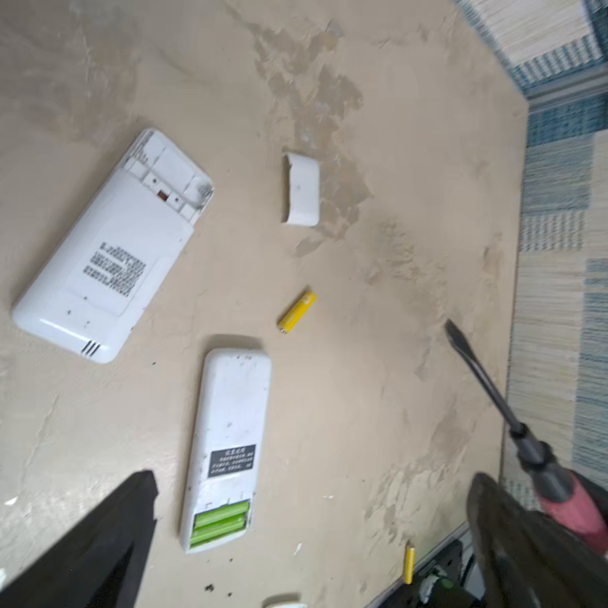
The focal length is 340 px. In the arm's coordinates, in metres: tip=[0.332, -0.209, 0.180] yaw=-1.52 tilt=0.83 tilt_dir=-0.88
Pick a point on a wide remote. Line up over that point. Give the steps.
Wide remote: at (116, 248)
Where the gripper would land: (133, 378)
Offset right in the image ~ -0.014 m
Offset up in the image ~ 0.075 m
Image right, in the arm's axes = (cos(yaw), sin(yaw)) = (cos(-1.52), sin(-1.52)) = (0.051, -0.999)
Image up, in the arm's axes = (-sin(yaw), cos(yaw)) = (0.999, 0.051)
Move = offset right * image right + offset up * image up = -0.014 * (0.051, -0.999) + 0.075 * (0.999, 0.051) = (0.074, 0.018) m
Goal = tip + move = (0.332, -0.209) + (0.074, 0.018) = (0.406, -0.191) m
Distance to move = sqrt(0.074**2 + 0.018**2) = 0.076 m
Lined up already (within 0.02 m)? 0.076 >= 0.02, so no
